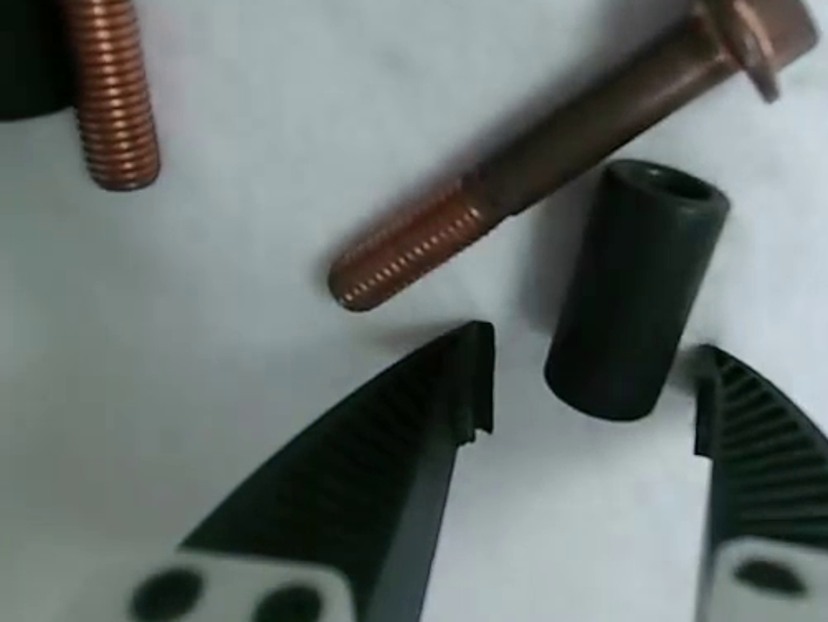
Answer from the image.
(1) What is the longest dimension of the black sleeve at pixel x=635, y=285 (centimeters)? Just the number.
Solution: 4.4
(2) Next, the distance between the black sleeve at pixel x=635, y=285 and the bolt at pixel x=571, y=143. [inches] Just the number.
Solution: 1.0
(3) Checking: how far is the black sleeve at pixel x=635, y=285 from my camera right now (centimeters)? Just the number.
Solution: 11.7
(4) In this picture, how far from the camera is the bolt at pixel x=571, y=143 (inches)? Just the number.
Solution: 4.4
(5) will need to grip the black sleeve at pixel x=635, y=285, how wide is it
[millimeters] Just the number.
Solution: 20
